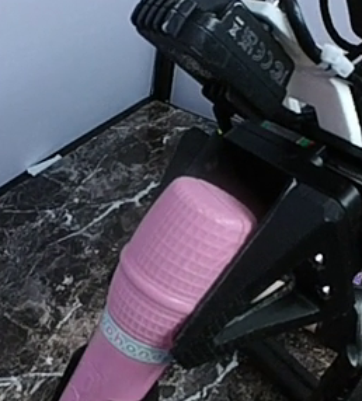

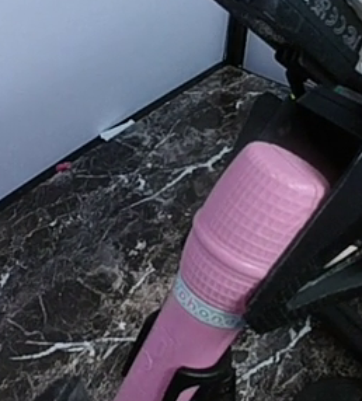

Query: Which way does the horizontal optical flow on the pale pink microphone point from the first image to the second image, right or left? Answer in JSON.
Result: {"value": "right"}
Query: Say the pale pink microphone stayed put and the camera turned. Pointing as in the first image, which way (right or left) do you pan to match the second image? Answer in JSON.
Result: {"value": "left"}
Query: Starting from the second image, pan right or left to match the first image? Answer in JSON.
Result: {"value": "right"}
